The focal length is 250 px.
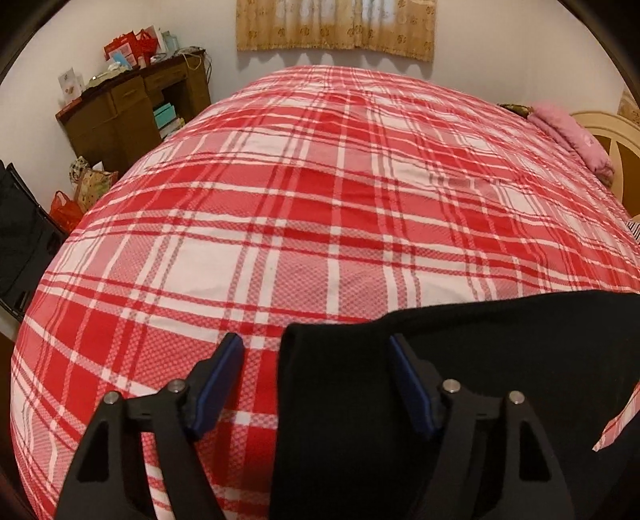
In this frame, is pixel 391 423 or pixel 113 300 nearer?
pixel 391 423

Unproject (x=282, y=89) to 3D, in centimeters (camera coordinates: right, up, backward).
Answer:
(-6.5, 40.0, -41.9)

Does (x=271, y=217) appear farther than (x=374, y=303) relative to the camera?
Yes

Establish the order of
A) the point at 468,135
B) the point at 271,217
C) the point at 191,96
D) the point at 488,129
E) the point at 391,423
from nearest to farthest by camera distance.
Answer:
the point at 391,423, the point at 271,217, the point at 468,135, the point at 488,129, the point at 191,96

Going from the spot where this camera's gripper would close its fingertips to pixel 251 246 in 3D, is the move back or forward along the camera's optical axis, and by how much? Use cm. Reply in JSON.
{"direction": "forward", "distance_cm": 2.5}

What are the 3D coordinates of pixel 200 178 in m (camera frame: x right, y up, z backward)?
(-0.102, 0.087, -0.195)

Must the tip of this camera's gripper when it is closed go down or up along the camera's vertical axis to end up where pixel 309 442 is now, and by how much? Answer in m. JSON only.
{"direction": "down", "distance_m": 0.035}

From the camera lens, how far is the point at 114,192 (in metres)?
0.221

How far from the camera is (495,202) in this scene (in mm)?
220

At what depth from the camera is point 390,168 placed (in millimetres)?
235

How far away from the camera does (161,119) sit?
120.8 centimetres

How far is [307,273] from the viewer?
0.149 metres

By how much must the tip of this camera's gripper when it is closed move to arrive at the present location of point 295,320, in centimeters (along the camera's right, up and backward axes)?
(-0.9, 0.9, 0.0)

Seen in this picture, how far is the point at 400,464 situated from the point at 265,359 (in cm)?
8.2

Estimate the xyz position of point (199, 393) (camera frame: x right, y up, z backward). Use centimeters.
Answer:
(-3.9, -4.1, -7.0)

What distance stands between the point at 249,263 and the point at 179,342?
0.063 m

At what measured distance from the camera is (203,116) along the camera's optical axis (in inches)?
13.61

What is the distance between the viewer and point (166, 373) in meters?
0.103

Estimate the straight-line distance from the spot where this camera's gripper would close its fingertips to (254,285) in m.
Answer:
0.044

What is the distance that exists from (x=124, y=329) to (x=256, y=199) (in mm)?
135

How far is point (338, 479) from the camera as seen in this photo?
0.238 ft

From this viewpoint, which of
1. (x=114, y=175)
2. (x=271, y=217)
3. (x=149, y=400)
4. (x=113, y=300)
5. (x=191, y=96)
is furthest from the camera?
(x=191, y=96)

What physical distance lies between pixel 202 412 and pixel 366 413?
0.068 metres

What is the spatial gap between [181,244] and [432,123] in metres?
0.458

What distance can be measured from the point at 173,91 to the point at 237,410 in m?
2.154

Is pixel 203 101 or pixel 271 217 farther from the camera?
pixel 203 101

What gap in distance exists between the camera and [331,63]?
1397 millimetres
